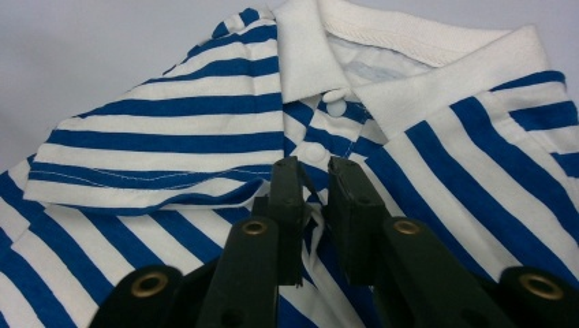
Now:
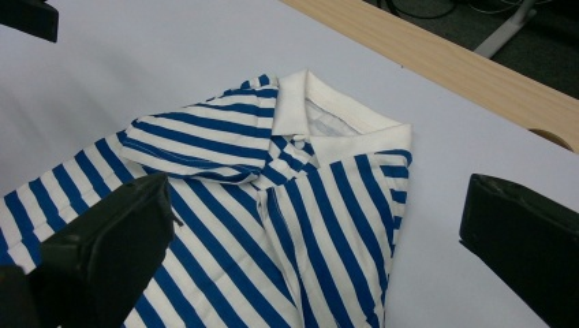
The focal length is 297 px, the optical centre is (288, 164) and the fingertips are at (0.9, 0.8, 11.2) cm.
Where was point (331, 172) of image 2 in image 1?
[412, 146]
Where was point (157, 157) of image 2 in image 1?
[94, 186]
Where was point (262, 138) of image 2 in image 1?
[269, 112]
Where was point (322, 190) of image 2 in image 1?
[406, 184]
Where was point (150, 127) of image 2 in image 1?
[74, 137]
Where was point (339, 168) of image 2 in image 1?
[426, 135]
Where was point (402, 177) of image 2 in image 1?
[572, 125]
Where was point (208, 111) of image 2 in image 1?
[166, 88]
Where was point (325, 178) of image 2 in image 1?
[404, 159]
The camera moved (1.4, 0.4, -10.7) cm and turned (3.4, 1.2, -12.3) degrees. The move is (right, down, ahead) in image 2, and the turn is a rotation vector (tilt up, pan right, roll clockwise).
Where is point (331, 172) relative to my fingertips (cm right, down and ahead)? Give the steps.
In image 1: (412, 146)
Lens distortion: small
Corrected for the turn = (412, 146) rotated by (-3.4, -1.2, 12.3) degrees = (404, 190)
Parallax in x = 404 − 331 = 73 px
Pixels from centre = 404 − 288 = 116 px
Depth = (focal length × move right − pixels from centre × move ahead) / parallax = (297 × 1.4 − 116 × (-10.7)) / 73 = (415.8 − (-1241.2)) / 73 = 1657 / 73 = 22.7 cm
Right of the camera = (x − centre x) × depth / focal length = (331 − 288) × 22.7 / 297 = 3.3 cm
Down from the camera = (y − centre y) × depth / focal length = (172 − 164) × 22.7 / 297 = 0.6 cm
From the fingertips = (right, down, depth) − fingertips = (3.3, 0.6, 22.7) − (0.9, 0.8, 11.2) = (2.4, -0.2, 11.5) cm
Is that point where the fingertips would close? no
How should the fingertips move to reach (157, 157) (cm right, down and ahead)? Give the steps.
In image 1: (94, 186)
Lens distortion: small
Corrected for the turn = (94, 186) rotated by (-3.4, -1.2, 12.3) degrees = (83, 161)
Parallax in x = 83 − 157 = -74 px
Pixels from centre = 83 − 288 = -205 px
Depth = (focal length × move right − pixels from centre × move ahead) / parallax = (297 × 1.4 − (-205) × (-10.7)) / (-74) = (415.8 − 2193.5) / (-74) = -1777.7 / (-74) = 24.0 cm
Right of the camera = (x − centre x) × depth / focal length = (157 − 288) × 24.0 / 297 = -10.6 cm
Down from the camera = (y − centre y) × depth / focal length = (157 − 164) × 24.0 / 297 = -0.6 cm
From the fingertips = (right, down, depth) − fingertips = (-10.6, -0.6, 24.0) − (0.9, 0.8, 11.2) = (-11.5, -1.4, 12.8) cm
Is that point where the fingertips would close? no
